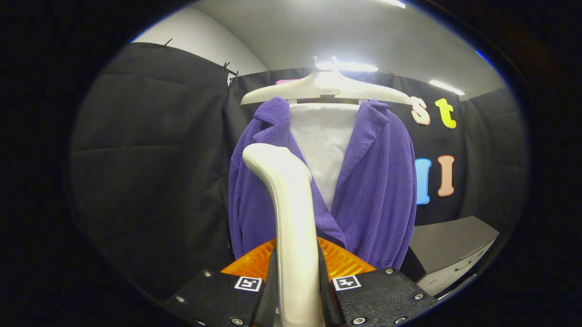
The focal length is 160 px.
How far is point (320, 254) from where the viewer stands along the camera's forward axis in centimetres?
9.6

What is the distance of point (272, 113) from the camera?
0.812ft

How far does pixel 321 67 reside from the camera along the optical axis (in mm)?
270

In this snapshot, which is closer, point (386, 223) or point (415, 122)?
point (386, 223)

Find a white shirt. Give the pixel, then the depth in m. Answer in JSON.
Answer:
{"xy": [323, 136], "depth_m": 0.257}

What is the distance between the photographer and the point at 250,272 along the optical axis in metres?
0.075

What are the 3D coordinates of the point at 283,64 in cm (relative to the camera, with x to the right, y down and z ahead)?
(-16.4, -224.4, 251.2)

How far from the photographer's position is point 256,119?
0.825 feet

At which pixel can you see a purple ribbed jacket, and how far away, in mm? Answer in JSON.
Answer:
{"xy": [378, 184], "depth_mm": 212}

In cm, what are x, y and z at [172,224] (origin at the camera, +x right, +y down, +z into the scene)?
(-53.8, 29.9, 50.4)

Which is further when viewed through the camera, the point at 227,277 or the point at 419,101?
the point at 419,101

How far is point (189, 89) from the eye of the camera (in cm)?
62.1

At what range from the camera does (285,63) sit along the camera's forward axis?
2.481 metres

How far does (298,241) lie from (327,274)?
3.5cm

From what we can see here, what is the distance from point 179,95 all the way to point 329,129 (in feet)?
2.543

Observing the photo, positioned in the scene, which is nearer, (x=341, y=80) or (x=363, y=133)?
(x=363, y=133)

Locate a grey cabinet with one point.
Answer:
(447, 254)

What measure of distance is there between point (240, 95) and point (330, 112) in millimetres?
868

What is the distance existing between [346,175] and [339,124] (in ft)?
0.330

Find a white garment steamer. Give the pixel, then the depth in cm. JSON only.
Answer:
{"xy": [291, 223], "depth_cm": 10.5}

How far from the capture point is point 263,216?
0.797ft

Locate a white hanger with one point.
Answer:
[326,88]
